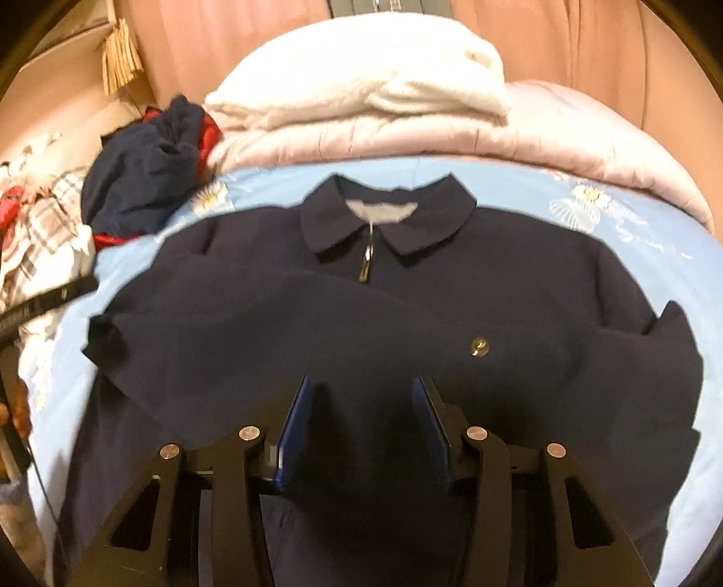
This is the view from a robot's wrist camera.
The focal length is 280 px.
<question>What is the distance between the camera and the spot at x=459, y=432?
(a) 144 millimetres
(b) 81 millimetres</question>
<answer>b</answer>
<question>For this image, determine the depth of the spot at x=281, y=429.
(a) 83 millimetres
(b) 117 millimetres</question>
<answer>a</answer>
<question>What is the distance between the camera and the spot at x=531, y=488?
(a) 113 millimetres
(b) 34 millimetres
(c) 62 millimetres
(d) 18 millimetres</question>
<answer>c</answer>
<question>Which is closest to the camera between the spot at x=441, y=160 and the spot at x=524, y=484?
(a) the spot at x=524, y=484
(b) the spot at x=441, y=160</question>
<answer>a</answer>
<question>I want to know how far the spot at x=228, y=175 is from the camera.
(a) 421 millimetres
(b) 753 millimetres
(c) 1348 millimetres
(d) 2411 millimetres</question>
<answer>a</answer>
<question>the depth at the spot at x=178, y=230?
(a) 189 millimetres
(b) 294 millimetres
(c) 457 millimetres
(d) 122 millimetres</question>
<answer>b</answer>
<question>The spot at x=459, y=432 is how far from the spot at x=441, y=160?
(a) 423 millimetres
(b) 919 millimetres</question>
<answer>a</answer>
